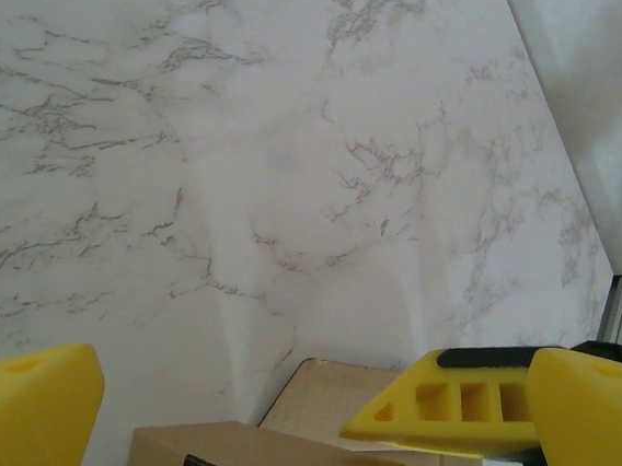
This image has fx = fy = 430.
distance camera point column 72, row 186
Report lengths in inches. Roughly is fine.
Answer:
7 inches
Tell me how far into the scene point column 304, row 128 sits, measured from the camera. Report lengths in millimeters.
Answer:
268 millimeters
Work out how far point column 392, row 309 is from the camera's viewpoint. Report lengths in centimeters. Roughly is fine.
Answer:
29 centimeters
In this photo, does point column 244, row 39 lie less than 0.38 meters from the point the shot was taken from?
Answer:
yes
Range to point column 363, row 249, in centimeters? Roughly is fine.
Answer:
28 centimeters
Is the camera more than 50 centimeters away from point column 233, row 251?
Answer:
no
